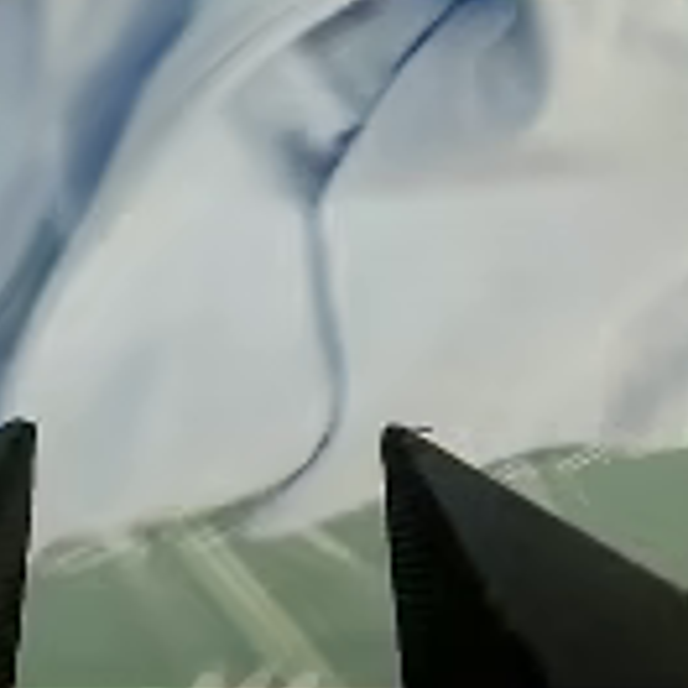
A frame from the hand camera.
what is distance of the surface at <357, 372> to the camera
Answer:
~309 mm.
what is distance of the surface at <33, 289> to the camera
Answer:
~236 mm.
what is distance of the surface at <393, 247> to the camera
Answer:
~292 mm.
what is distance of the surface at <555, 23> to the camera
Answer:
~280 mm.
what is distance of the surface at <351, 132> to the camera
Answer:
~262 mm.
